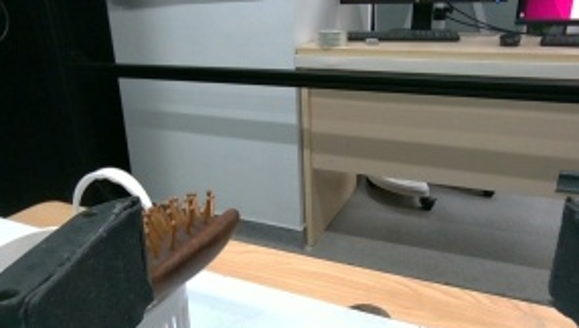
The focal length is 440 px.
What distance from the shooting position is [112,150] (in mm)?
1559

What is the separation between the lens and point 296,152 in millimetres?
1549

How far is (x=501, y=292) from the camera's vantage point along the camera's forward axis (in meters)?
1.348

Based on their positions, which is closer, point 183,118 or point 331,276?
point 331,276

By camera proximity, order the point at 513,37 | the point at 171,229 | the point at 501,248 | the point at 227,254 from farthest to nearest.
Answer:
the point at 501,248, the point at 513,37, the point at 227,254, the point at 171,229

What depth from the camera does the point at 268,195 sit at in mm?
1656

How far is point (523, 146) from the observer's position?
124.5 cm

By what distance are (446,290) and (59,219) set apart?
0.520 metres

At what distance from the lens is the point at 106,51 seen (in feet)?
4.670

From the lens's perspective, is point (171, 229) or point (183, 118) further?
point (183, 118)

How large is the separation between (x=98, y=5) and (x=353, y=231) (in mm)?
1183

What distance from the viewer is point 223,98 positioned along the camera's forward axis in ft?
5.206

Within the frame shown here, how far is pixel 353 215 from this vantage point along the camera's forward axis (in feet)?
6.147

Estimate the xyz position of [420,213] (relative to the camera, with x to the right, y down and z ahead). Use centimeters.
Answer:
(56.5, 21.5, 187.2)

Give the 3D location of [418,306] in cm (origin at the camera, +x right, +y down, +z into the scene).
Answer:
(12.8, 14.2, 42.6)

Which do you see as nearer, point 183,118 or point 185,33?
point 185,33

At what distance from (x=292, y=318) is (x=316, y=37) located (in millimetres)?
1313

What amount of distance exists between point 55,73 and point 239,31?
1.980ft

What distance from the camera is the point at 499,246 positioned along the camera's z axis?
5.238 feet

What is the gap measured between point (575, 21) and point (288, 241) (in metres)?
1.212

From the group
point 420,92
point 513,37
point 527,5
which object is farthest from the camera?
point 527,5

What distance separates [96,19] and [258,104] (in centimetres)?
56.0

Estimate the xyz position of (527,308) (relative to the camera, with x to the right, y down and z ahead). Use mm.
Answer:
(231, 141, 409)
